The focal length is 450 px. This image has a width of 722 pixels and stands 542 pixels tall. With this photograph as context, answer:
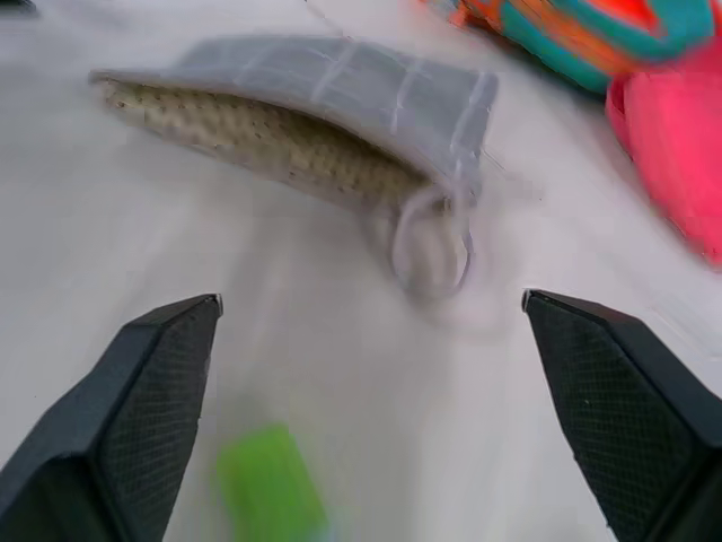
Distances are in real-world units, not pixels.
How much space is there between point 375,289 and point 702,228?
0.828 feet

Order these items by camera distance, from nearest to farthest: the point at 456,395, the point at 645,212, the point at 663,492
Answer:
the point at 663,492 < the point at 456,395 < the point at 645,212

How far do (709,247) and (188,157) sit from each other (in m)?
0.338

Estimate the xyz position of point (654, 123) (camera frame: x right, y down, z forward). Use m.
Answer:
(0.239, -0.117, 0.350)

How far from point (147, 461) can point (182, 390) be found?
0.61 inches

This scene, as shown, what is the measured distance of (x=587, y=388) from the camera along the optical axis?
78mm

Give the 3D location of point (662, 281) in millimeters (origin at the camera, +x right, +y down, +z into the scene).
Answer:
(196, 7, 281)

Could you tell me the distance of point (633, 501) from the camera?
66mm

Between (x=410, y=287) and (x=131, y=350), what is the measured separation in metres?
0.151

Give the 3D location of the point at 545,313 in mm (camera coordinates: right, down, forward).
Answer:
(40, 9, 94)

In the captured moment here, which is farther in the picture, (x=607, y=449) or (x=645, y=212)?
(x=645, y=212)

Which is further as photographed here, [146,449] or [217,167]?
[217,167]

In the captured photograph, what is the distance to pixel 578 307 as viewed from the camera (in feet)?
0.273

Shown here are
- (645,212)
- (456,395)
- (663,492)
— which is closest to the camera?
(663,492)

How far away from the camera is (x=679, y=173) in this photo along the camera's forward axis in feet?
1.057

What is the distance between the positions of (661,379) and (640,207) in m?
0.320

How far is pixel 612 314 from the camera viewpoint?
3.05 inches

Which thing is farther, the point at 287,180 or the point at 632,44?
the point at 632,44

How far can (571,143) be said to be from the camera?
0.358 metres

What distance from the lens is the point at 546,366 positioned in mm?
96

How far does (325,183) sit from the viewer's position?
0.233 m

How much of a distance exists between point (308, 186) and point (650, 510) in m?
0.197

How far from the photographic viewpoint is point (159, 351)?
70mm
